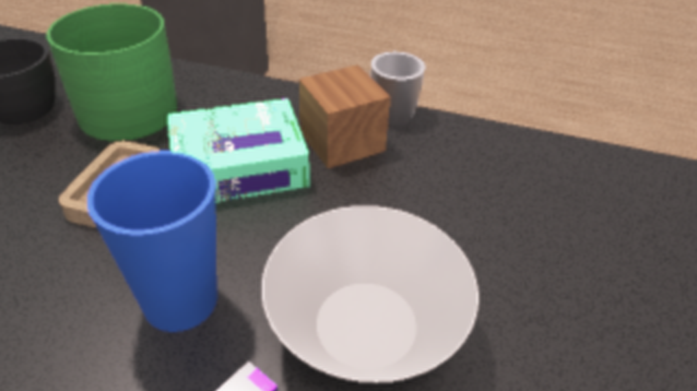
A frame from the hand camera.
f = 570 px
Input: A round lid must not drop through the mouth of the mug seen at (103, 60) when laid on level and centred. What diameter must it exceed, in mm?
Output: 89 mm
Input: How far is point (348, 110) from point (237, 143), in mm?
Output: 94 mm
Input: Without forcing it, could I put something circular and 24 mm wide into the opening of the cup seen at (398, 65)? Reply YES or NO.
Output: YES
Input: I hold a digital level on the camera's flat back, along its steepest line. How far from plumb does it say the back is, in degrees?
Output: 43°
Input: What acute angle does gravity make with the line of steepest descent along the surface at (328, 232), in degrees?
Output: 34°
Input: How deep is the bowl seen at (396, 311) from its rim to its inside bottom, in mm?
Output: 43 mm
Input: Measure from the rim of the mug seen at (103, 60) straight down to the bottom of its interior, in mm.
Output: 84 mm
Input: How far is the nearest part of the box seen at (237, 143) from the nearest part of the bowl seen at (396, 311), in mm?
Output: 81 mm
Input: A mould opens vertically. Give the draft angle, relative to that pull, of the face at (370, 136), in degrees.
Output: 0°
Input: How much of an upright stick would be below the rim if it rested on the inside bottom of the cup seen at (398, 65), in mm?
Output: 53 mm
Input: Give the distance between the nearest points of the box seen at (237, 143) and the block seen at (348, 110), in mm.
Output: 10 mm
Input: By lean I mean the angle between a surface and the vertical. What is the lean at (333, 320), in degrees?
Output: 90°
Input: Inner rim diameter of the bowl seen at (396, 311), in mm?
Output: 126 mm
